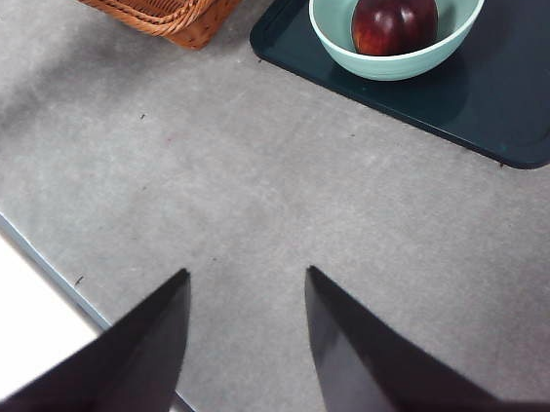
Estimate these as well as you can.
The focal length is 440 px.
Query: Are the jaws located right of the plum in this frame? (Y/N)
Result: N
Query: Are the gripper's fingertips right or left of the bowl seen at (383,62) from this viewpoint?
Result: left
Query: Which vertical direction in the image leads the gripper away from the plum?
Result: down
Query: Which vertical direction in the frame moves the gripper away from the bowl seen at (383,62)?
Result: down
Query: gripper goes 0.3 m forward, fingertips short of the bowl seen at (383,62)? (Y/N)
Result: N
